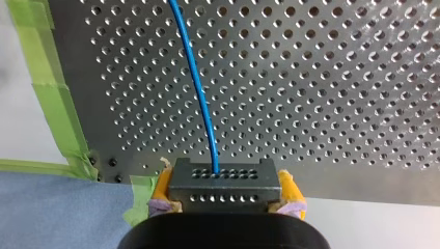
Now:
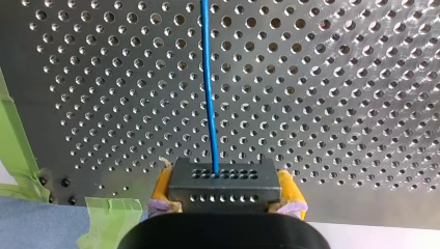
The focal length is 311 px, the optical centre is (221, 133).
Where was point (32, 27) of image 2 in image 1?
[88, 21]
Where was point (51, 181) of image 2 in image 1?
[99, 161]
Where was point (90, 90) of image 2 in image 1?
[138, 78]
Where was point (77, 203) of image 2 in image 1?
[122, 181]
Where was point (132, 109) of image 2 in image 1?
[175, 95]
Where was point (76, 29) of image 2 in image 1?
[127, 22]
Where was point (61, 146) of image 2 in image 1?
[110, 129]
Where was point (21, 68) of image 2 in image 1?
[76, 59]
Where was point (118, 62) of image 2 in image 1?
[165, 52]
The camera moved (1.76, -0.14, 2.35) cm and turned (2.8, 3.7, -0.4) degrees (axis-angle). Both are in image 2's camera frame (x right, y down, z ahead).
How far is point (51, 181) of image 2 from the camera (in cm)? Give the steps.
Match in image 1: (99, 161)
Lens distortion: small
Without the rotation = (99, 161) rotated by (-2.8, -3.7, 0.4) degrees = (74, 176)
Shift in x = 74 - 51 = 23 px
Pixels from centre = 74 - 221 = -147 px
Depth = (focal length * move right - pixels from centre * move ahead) / shift = (311 * 1.76 - (-147) * 2.35) / 23 = (547.36 - (-345.45)) / 23 = 892.81 / 23 = 38.8 cm
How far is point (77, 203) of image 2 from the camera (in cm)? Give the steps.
Match in image 1: (122, 181)
Lens distortion: small
Without the rotation = (122, 181) rotated by (-2.8, -3.7, 0.4) degrees = (98, 197)
Shift in x = 98 - 77 = 21 px
Pixels from centre = 98 - 221 = -123 px
Depth = (focal length * move right - pixels from centre * move ahead) / shift = (311 * 1.76 - (-123) * 2.35) / 21 = (547.36 - (-289.05)) / 21 = 836.41 / 21 = 39.8 cm
